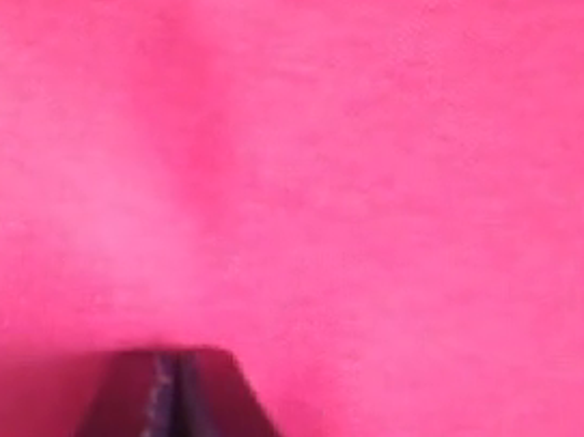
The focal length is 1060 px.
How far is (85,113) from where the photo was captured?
0.110 metres

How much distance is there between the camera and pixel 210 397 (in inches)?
4.11

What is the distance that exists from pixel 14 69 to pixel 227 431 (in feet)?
0.141

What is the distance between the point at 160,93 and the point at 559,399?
0.178 feet

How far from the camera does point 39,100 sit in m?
0.109

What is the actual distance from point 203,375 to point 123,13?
38 mm

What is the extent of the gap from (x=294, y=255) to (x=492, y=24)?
1.26 inches

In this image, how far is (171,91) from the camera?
0.111 meters

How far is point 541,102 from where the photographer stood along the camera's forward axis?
115mm

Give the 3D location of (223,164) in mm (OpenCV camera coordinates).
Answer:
(-7, -6, 112)

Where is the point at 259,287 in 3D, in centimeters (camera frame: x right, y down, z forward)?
(-0.4, 0.7, 11.5)

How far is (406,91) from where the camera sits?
0.372 feet

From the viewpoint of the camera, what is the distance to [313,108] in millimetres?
113

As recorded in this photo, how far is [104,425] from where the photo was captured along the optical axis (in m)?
0.098

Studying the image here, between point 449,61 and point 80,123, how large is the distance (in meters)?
0.039

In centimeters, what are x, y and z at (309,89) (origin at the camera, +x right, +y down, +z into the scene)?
(0.2, -1.4, 11.2)

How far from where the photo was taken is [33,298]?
0.113 m
